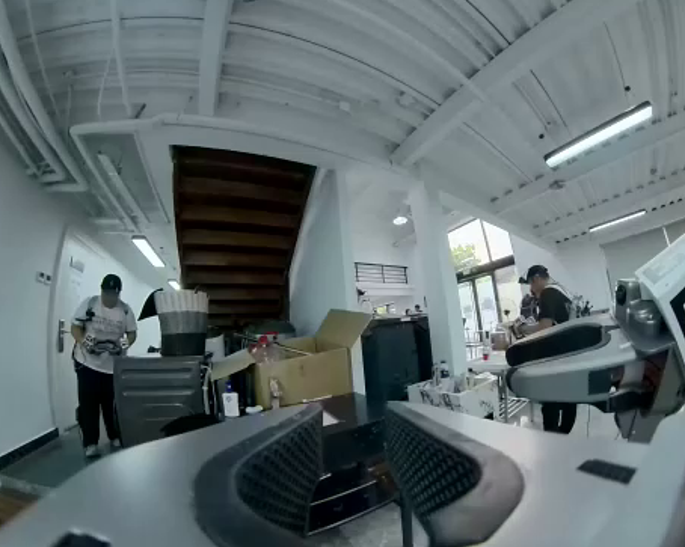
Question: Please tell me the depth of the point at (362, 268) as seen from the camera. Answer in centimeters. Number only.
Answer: 438

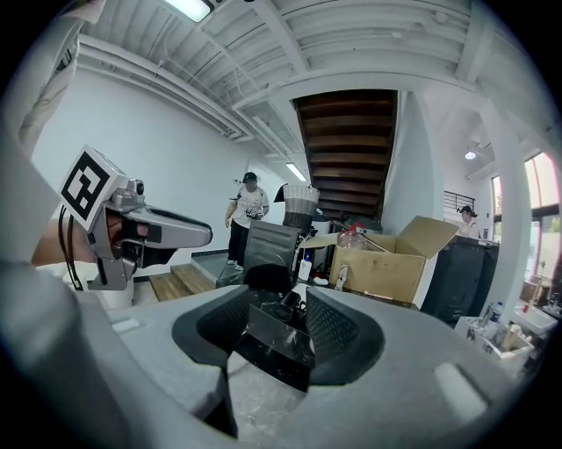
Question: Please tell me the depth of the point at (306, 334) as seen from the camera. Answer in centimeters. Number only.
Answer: 34

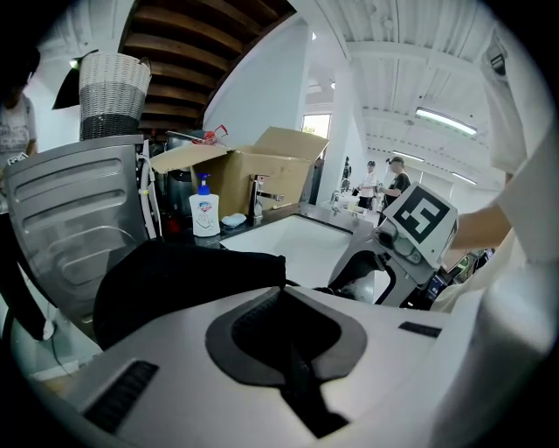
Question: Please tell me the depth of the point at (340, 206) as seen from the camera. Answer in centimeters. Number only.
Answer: 151

